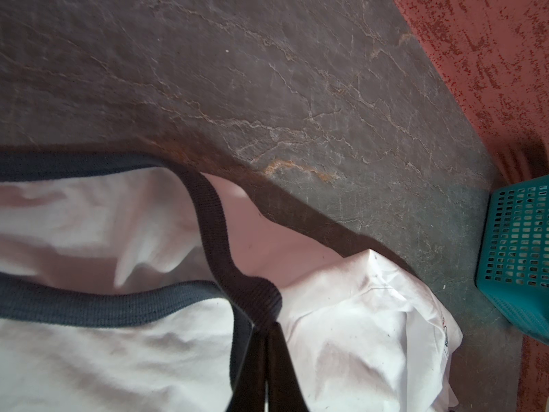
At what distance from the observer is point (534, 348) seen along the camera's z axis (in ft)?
1.99

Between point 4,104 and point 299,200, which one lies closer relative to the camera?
point 4,104

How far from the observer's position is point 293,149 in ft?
0.69

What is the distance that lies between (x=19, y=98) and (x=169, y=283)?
0.12 m

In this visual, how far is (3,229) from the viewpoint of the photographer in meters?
0.11

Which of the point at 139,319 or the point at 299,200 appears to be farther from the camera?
the point at 299,200

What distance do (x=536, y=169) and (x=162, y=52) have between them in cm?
73.4

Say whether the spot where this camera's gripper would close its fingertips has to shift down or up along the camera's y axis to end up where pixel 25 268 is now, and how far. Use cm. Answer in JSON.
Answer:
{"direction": "up", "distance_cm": 2.0}

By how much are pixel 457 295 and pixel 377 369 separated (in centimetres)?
24.2

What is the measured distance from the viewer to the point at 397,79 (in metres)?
0.30

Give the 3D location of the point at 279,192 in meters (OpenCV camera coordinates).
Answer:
(0.004, -0.011, 0.202)

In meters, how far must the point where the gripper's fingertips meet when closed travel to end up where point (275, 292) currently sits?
0.02

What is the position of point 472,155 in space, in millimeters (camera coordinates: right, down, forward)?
(364, -88, 439)

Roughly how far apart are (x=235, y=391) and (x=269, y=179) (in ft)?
0.49

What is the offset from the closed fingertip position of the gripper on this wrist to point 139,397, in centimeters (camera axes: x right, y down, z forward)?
(-7.8, 5.8, 4.3)

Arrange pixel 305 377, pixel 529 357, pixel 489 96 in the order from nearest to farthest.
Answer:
1. pixel 305 377
2. pixel 489 96
3. pixel 529 357

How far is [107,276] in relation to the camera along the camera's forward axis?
0.430 ft

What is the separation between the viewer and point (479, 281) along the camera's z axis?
1.431 feet

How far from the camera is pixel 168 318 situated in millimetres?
143

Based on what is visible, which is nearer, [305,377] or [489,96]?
[305,377]

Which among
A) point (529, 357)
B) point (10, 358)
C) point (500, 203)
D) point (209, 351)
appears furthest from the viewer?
point (529, 357)

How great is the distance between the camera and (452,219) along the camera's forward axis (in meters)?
0.39

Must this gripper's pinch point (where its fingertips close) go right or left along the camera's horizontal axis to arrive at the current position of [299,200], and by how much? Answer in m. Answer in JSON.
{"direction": "right", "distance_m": 0.027}

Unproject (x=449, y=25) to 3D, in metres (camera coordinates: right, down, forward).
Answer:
(0.246, -0.237, 0.334)

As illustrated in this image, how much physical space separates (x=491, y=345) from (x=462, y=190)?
31.5cm

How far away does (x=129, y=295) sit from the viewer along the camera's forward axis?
131 millimetres

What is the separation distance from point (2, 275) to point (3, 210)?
0.097ft
